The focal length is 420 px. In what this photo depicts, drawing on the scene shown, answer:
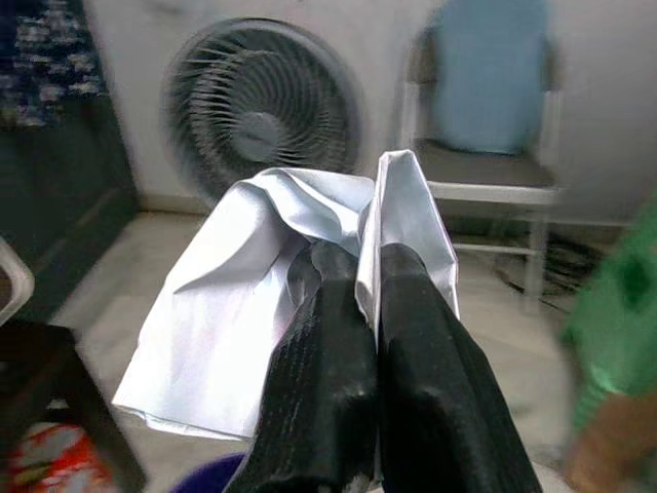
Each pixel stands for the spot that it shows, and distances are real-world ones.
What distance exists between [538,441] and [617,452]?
0.139m

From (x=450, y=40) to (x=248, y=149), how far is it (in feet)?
2.599

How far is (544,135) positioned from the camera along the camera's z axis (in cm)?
112.2

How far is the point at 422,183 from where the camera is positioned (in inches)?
4.10

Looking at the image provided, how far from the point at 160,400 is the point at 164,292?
25 millimetres

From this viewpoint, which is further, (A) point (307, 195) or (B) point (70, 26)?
(B) point (70, 26)

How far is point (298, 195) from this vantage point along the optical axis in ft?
0.357

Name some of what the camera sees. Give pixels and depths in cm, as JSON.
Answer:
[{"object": "crumpled white wrapper", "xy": [256, 277], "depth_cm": 11.6}]

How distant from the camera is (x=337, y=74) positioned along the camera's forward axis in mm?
479

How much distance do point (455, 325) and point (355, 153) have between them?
470mm

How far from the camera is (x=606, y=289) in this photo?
0.914 metres

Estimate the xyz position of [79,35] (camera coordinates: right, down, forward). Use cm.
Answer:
(-63.2, -52.6, 105.5)

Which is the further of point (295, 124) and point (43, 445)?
point (43, 445)

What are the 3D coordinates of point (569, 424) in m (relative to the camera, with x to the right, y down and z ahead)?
(0.523, 0.395, 0.894)

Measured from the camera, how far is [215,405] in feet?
0.298

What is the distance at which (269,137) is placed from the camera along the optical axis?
50.7cm

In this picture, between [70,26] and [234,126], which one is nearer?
[234,126]

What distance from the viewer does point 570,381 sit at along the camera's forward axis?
3.179ft
